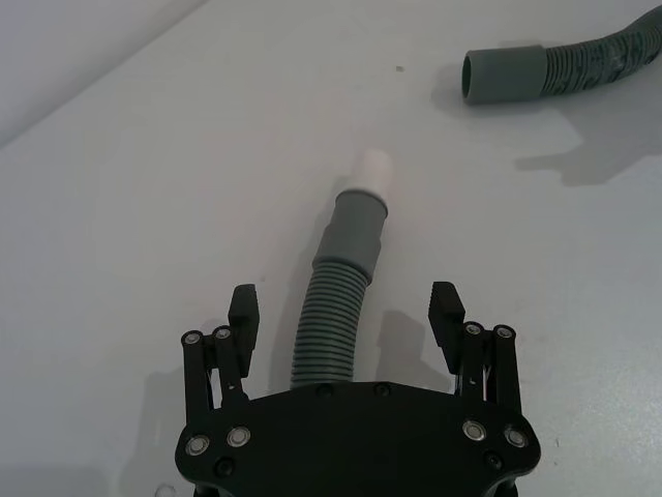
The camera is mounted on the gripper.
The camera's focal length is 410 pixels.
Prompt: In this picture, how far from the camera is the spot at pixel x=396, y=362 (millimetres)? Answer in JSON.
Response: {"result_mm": 167}

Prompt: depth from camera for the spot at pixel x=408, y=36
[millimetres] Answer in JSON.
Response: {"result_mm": 278}

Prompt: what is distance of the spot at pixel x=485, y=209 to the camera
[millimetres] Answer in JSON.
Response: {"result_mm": 200}

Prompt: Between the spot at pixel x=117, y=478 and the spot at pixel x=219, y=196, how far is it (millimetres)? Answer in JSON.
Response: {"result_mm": 141}

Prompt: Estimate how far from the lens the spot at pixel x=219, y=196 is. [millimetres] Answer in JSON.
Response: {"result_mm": 229}

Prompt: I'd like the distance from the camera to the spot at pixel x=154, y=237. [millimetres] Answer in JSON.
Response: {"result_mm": 219}

